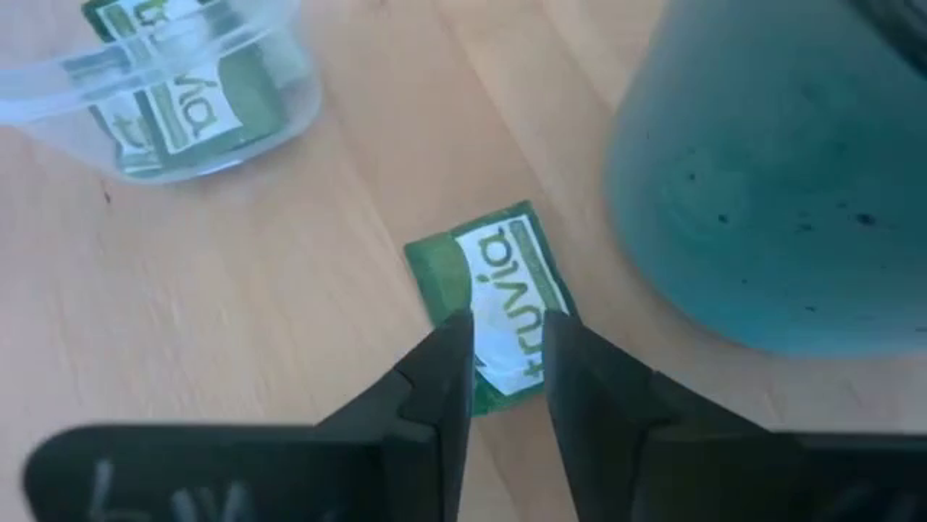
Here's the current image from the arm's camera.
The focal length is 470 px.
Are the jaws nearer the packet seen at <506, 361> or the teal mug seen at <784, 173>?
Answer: Pretty sure it's the packet.
